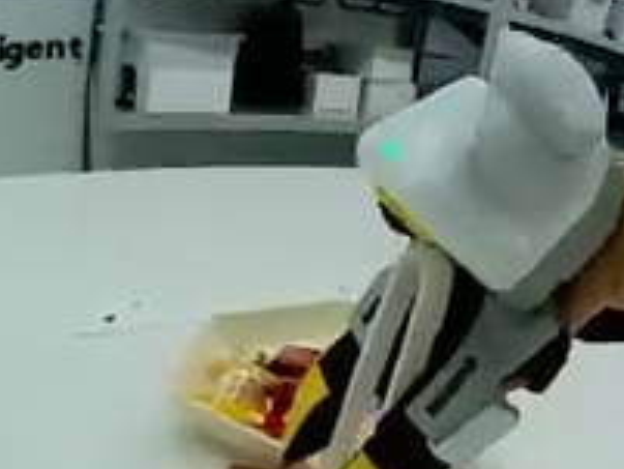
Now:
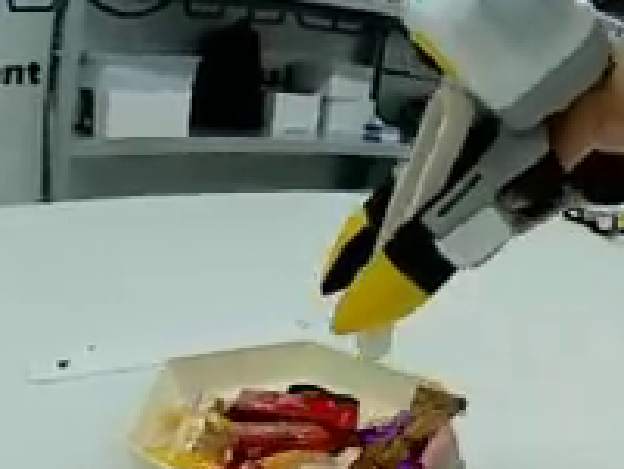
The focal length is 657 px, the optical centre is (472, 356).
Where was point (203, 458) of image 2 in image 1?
[246, 407]
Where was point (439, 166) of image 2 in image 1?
moved
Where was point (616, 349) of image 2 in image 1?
out of view
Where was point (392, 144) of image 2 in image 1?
hidden
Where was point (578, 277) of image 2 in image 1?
hidden
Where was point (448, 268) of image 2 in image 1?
moved
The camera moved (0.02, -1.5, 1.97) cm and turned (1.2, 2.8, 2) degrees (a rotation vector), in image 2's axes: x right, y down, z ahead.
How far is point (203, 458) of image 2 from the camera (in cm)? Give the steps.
Match in image 1: (246, 407)
Lens distortion: too large to triangulate
Depth by eye ≈ 35.2 cm
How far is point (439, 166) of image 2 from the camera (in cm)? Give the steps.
Match in image 1: it moved, so can't triangulate
Depth by eye ≈ 29.7 cm
